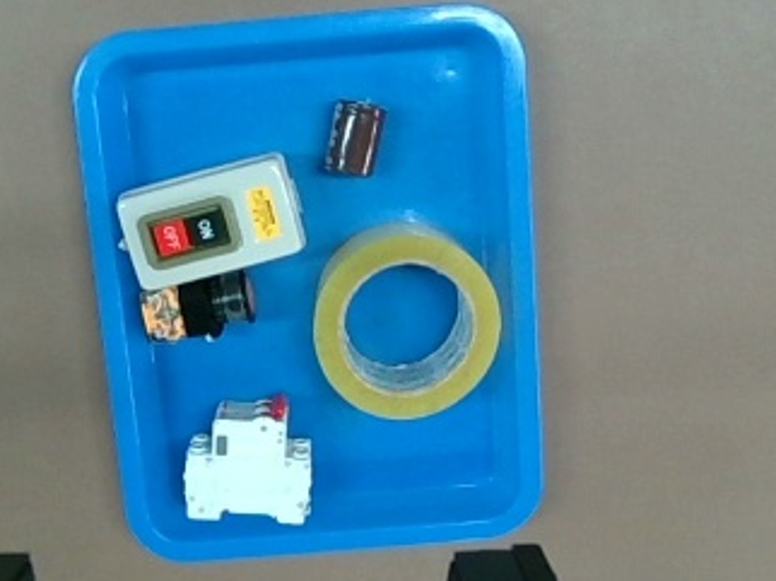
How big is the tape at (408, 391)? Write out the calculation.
Physical span ~ 11.7 cm
Edges: (407, 222), (407, 418)
Span in the image = 418 - 222 = 196 px
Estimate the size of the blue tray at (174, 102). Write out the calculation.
Physical span ~ 32.6 cm
Edges: (294, 21), (335, 547)
Span in the image = sqrt((335 - 294)**2 + (547 - 21)**2) = 528 px
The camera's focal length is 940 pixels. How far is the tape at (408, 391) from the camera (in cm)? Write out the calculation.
Distance from the camera = focal length * physical span / span in the image = 940 * 11.7 / 196 = 56.1 cm
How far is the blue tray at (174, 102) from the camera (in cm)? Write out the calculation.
Distance from the camera = focal length * physical span / span in the image = 940 * 32.6 / 528 = 58.0 cm
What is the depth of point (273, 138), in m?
0.573
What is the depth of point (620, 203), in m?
0.581
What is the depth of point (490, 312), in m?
0.544
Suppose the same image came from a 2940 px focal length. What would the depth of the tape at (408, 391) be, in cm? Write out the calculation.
Distance from the camera = focal length * physical span / span in the image = 2940 * 11.7 / 196 = 175.5 cm
